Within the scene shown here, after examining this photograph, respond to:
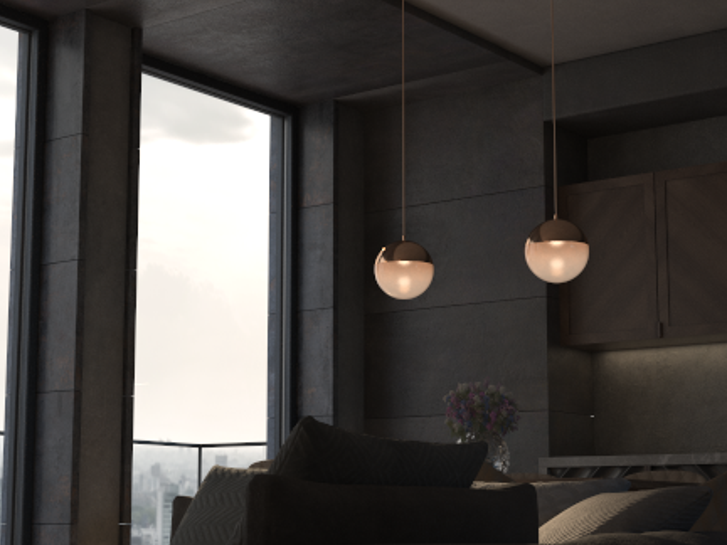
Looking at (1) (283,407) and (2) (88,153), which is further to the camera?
(1) (283,407)

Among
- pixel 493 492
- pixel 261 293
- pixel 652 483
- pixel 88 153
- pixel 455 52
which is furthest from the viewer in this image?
pixel 261 293

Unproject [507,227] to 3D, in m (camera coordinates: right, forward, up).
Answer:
(0.77, 8.07, 0.24)

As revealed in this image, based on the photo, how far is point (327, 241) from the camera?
8379mm

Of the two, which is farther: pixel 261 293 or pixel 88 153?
pixel 261 293

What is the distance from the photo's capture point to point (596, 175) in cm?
834

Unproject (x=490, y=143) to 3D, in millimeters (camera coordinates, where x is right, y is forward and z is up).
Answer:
(695, 8213, 706)

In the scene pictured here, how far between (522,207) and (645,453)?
1.46 meters

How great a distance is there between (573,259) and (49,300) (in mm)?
2605

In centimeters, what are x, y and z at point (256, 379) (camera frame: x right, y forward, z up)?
(-59, 816, -59)

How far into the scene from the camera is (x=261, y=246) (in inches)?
327

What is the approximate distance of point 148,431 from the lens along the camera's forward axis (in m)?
7.45

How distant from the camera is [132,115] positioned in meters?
7.17

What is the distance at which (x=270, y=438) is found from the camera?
8.21 metres

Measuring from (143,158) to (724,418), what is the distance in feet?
10.7

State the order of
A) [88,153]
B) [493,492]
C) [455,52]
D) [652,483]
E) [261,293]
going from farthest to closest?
[261,293] → [455,52] → [88,153] → [652,483] → [493,492]

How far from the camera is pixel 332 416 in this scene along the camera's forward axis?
8187 millimetres

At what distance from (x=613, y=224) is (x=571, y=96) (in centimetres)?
72

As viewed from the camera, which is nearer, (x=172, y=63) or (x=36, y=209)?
(x=36, y=209)

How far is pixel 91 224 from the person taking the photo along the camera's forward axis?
6.91 meters

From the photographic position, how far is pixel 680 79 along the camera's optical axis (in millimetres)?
7578

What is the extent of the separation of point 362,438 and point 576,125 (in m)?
5.86

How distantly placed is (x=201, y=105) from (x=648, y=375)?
9.21 feet
